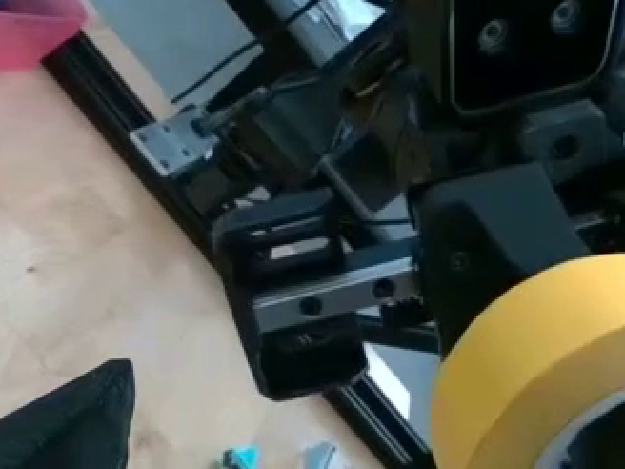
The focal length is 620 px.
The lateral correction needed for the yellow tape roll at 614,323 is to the right.
